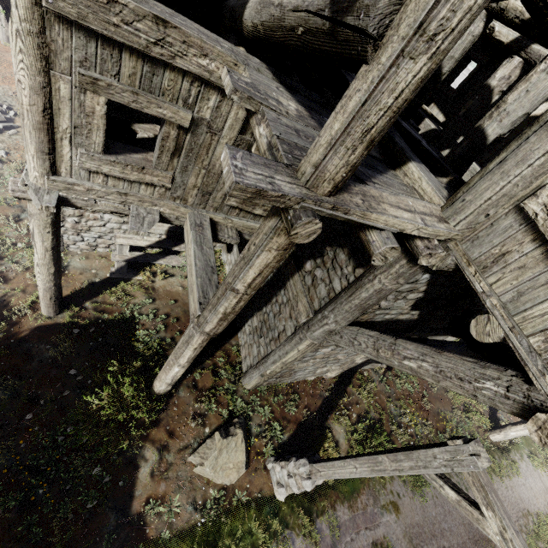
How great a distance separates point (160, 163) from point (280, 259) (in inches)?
115

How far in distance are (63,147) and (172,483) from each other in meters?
6.61

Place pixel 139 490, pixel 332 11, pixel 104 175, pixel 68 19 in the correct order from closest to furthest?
pixel 332 11
pixel 68 19
pixel 104 175
pixel 139 490

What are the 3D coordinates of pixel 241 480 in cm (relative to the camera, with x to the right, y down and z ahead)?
(-75, 473, 627)

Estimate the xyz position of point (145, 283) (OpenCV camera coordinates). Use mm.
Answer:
(-3975, 306, 8508)

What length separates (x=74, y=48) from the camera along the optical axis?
3.13 meters

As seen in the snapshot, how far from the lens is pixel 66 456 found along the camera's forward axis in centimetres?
552

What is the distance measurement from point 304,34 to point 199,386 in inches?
286

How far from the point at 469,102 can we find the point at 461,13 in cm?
834

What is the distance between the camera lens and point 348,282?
4.77 metres

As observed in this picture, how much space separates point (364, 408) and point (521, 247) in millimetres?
7182

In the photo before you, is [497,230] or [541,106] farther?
[541,106]

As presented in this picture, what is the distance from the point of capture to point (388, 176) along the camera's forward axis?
148 inches

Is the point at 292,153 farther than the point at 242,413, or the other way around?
the point at 242,413

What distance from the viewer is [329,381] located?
8.59 m

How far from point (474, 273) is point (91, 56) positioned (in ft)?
17.0

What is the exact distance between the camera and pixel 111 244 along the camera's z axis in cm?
862

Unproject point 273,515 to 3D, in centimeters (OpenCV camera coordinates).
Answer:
(-1, 529, 601)

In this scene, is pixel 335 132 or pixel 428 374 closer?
pixel 335 132

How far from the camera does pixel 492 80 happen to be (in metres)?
7.20

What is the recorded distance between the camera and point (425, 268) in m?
3.80

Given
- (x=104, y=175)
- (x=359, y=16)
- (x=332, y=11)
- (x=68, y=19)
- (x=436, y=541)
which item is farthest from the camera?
(x=436, y=541)

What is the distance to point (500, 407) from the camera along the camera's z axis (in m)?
2.89
